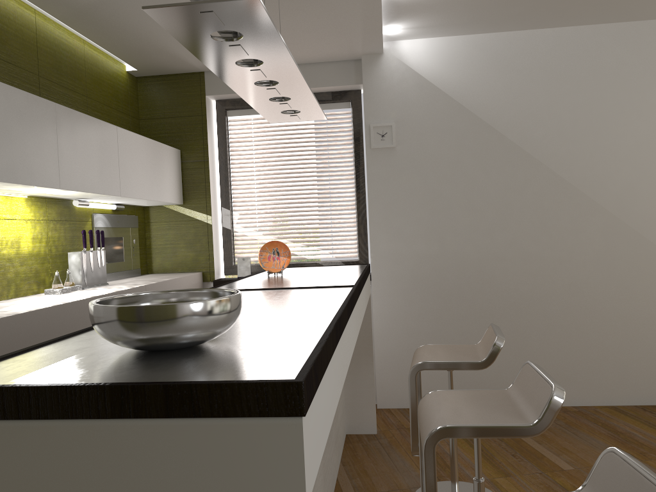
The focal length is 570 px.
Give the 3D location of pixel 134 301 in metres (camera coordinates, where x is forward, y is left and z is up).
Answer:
(1.31, 0.44, -0.13)

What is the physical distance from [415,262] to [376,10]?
5.88ft

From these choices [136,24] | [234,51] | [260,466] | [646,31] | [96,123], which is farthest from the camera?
[646,31]

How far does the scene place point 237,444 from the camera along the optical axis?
0.86 meters

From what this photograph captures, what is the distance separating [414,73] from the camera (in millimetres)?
4213

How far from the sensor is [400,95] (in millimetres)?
4227

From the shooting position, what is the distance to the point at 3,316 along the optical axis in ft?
7.25

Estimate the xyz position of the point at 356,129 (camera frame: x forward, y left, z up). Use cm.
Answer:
(454, -23, 93)

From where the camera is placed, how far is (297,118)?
3110 mm

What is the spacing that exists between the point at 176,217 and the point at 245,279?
184 centimetres

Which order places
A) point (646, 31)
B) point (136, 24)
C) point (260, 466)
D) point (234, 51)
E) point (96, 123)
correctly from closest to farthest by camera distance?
1. point (260, 466)
2. point (234, 51)
3. point (96, 123)
4. point (136, 24)
5. point (646, 31)

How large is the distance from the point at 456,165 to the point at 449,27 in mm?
967

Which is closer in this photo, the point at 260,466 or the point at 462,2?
the point at 260,466

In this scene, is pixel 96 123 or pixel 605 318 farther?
pixel 605 318

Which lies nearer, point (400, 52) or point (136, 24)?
point (136, 24)

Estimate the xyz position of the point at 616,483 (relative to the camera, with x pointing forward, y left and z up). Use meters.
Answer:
(1.18, -0.60, -0.49)

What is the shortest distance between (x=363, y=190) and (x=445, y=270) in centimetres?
92

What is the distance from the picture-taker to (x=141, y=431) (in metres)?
0.88

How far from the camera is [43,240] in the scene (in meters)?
3.23

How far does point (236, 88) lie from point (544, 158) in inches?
102

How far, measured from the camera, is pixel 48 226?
3.29 metres

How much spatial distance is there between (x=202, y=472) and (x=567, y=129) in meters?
3.95

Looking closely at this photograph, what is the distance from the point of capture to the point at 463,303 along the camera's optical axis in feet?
13.9
